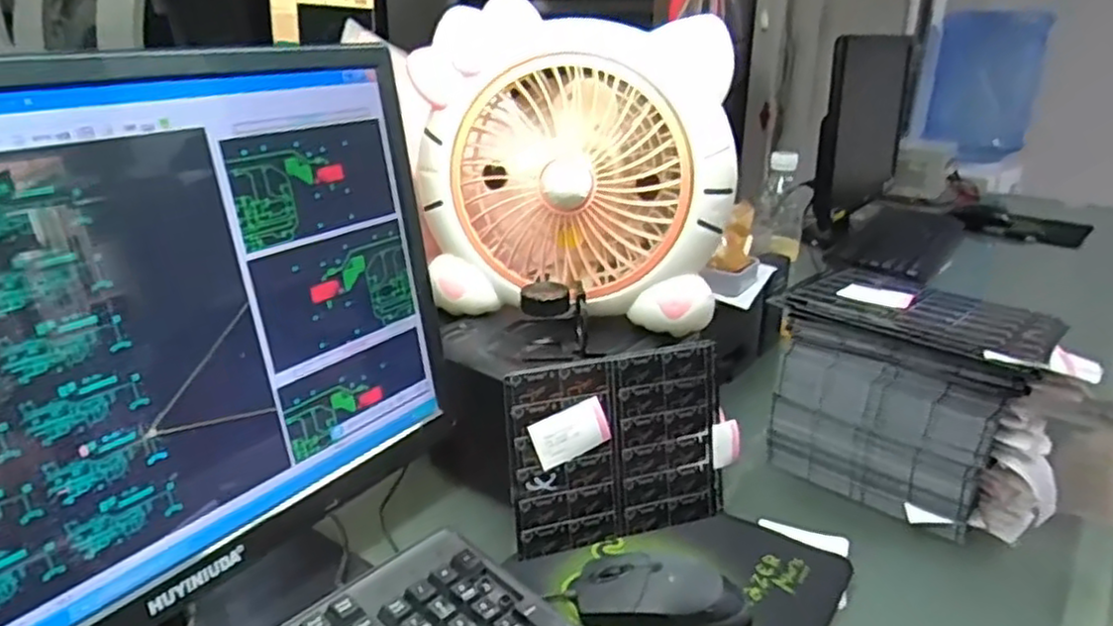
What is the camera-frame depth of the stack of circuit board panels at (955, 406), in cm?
61.7
